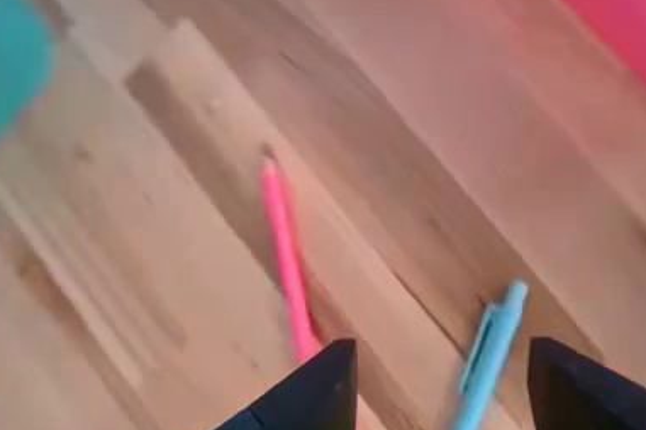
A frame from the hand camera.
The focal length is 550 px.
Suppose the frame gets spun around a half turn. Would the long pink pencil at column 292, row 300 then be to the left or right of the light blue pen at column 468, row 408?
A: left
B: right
B
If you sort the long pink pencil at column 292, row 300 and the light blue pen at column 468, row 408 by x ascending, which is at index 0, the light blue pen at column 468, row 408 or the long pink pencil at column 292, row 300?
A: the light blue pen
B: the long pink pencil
B
